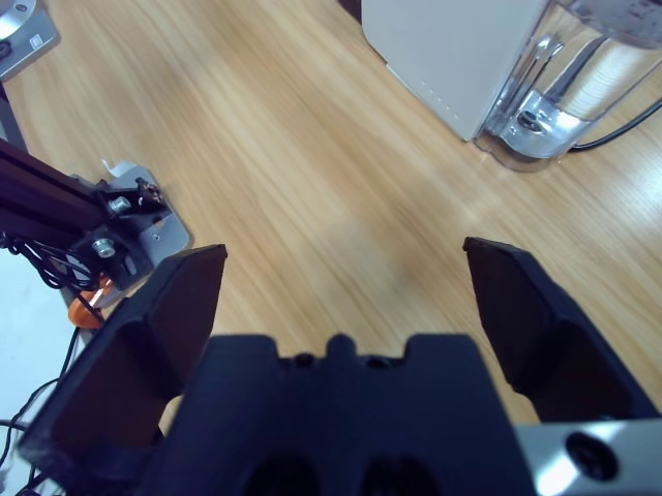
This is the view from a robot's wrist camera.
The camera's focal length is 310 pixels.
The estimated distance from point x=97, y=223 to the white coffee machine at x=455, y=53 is thirty-two centimetres.
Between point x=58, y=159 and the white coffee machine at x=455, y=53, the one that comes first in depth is the white coffee machine at x=455, y=53.
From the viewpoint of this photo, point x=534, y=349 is eight centimetres away.
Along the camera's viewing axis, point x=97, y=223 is twenty-six centimetres out.
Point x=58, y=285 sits twenty-six centimetres from the camera.
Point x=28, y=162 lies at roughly twenty-one centimetres from the camera.
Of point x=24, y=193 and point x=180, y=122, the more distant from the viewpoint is point x=180, y=122.
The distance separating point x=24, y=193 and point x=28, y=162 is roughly three centimetres.
